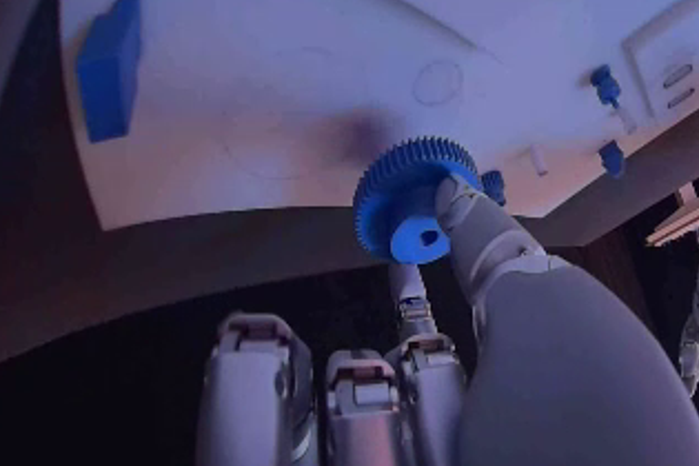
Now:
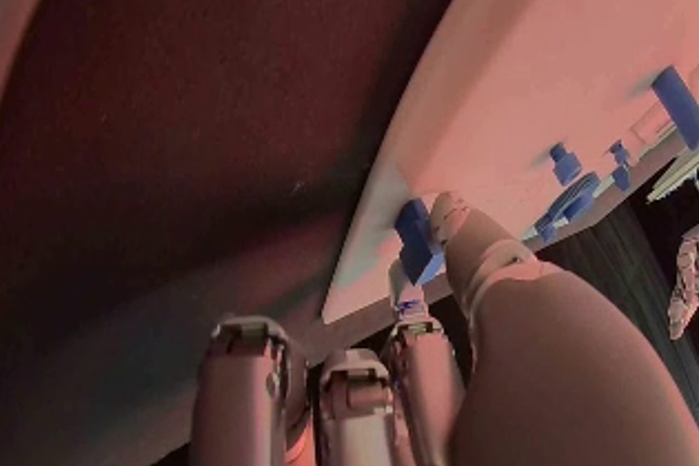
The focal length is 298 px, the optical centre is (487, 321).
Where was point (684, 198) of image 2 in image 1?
[685, 250]
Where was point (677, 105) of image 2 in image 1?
out of view
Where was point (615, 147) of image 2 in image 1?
[598, 72]
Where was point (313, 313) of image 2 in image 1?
[94, 211]
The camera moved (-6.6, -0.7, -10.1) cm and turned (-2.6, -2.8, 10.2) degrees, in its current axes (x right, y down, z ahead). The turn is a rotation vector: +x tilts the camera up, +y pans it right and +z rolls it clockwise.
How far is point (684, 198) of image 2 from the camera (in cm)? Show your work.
In image 1: (685, 250)
Lens distortion: too large to triangulate
Depth by eye ≈ 215.9 cm
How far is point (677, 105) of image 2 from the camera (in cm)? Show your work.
In image 1: out of view, so can't triangulate
Depth by eye ≈ 11.9 cm
